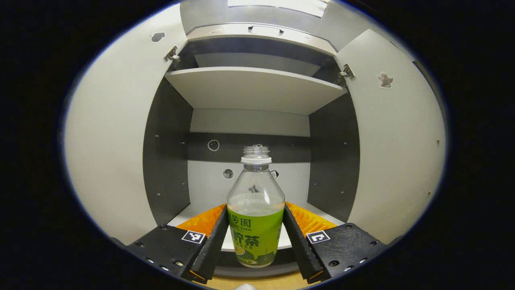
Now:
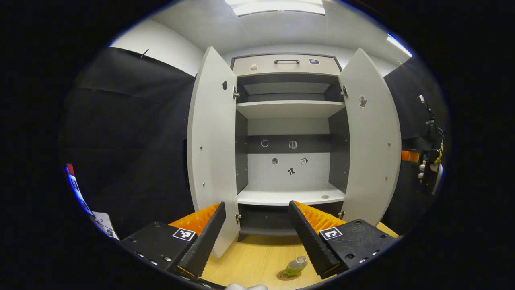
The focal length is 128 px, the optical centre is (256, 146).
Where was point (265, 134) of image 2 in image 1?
[216, 132]
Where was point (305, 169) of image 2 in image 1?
[275, 186]
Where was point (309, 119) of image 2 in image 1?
[283, 113]
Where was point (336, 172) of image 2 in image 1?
[320, 189]
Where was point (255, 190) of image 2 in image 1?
hidden
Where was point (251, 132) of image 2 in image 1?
[195, 128]
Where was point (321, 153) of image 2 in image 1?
[298, 163]
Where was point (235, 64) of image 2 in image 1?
[195, 30]
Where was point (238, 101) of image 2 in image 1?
[174, 68]
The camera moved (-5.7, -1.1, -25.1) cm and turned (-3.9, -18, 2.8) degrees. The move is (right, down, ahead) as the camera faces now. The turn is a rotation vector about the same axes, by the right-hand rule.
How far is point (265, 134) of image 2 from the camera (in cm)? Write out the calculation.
In image 1: (216, 132)
Lens distortion: small
Corrected for the turn = (216, 132) rotated by (3.9, 18, -2.8) degrees = (256, 125)
Shift in x = 256 − 265 = -9 px, too small to triangulate
Estimated depth ≈ 71.7 cm
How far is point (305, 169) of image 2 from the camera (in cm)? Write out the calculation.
In image 1: (275, 186)
Lens distortion: too large to triangulate
Estimated depth ≈ 67.6 cm
